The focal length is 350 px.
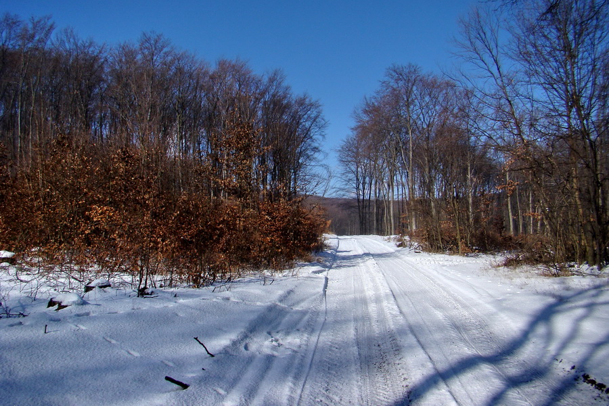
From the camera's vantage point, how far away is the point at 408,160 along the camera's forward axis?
31.5 meters

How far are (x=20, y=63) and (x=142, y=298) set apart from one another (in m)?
25.0

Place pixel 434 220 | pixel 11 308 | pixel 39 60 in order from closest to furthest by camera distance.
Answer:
pixel 11 308 < pixel 434 220 < pixel 39 60

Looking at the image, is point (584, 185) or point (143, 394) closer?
point (143, 394)

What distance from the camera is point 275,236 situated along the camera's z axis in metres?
12.0

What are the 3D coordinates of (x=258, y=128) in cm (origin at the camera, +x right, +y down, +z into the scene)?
(-171, -277, 1291)

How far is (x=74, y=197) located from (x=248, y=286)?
6.69 metres

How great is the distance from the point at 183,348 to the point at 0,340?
5.74ft

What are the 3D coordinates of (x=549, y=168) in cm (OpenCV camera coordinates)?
(701, -98, 988)

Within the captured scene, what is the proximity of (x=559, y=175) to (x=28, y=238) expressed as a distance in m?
15.2

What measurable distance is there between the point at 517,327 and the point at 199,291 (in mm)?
5617

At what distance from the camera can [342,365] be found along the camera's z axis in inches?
163

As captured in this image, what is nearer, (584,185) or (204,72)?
(584,185)

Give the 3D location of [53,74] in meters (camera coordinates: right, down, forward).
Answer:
(-17.60, -9.00, 24.25)

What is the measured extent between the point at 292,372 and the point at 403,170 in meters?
34.2

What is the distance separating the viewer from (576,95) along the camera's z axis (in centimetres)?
913

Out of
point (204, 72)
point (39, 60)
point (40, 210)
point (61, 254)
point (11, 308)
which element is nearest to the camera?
point (11, 308)

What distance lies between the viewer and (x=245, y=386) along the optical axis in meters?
3.39

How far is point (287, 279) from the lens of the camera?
9703mm

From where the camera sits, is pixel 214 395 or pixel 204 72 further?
pixel 204 72

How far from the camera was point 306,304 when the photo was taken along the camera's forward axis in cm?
703

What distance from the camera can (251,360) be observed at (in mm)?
4031

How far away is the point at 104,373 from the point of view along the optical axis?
323cm
